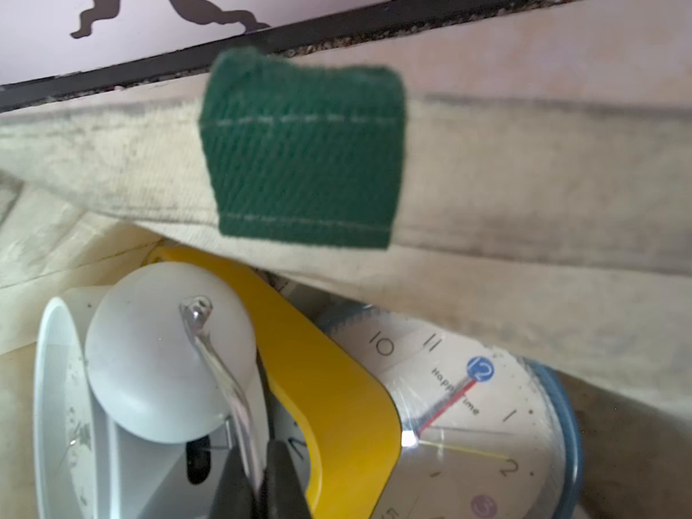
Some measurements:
### How far away from the viewer does the spot at pixel <522, 495> sit? Roughly is fine. Write numbers in words.
nineteen centimetres

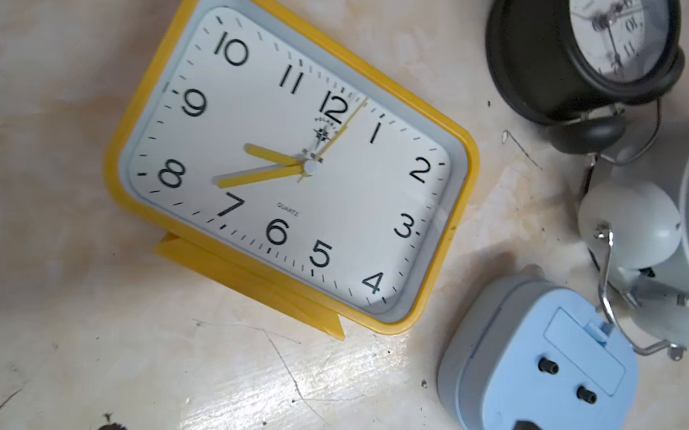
### How far away from the viewer does the face-down blue clock at <542, 371> sit? Roughly is fine. Write numbers in words.
twenty centimetres

